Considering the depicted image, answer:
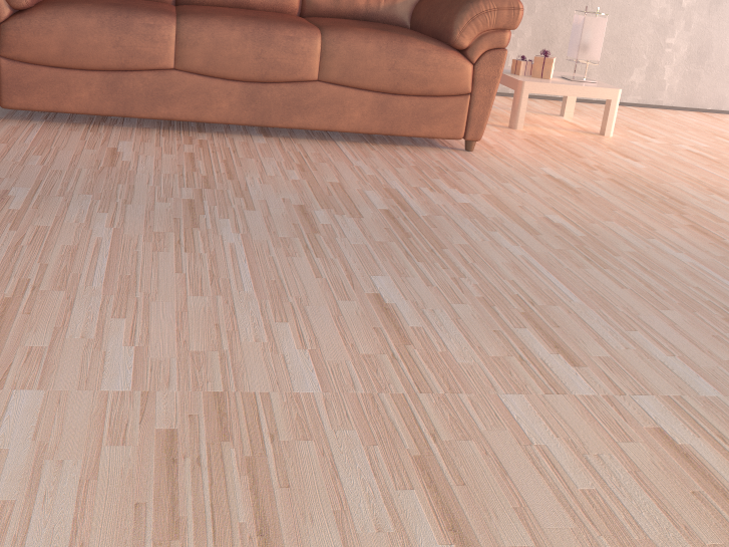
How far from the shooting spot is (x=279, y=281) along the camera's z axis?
6.79ft

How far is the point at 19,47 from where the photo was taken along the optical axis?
320cm

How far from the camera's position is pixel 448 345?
1.84m

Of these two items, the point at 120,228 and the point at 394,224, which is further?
the point at 394,224

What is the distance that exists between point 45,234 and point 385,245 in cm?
88

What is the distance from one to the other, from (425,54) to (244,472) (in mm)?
2533

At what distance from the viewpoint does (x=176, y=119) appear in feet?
11.3

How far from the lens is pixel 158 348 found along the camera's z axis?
1667 mm

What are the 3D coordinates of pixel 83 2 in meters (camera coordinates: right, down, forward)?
(-1.07, -1.04, 3.34)

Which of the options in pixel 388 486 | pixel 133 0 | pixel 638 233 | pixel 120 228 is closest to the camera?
pixel 388 486

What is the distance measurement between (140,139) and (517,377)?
205 centimetres

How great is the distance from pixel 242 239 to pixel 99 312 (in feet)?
1.98

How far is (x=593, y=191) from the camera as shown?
3314 millimetres

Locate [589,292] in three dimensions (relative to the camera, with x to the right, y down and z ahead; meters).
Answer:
(0.56, 0.05, 2.25)

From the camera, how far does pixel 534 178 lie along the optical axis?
11.2 ft

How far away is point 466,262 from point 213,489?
1239 mm

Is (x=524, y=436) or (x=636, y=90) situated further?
(x=636, y=90)

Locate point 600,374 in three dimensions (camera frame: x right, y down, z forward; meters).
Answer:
(0.47, 0.20, 1.79)

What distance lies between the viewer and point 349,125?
11.7 feet

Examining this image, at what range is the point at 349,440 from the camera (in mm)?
1441

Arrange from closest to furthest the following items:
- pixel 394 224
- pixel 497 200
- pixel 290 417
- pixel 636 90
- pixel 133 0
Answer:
pixel 290 417 → pixel 394 224 → pixel 497 200 → pixel 133 0 → pixel 636 90

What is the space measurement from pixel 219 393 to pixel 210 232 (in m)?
0.89
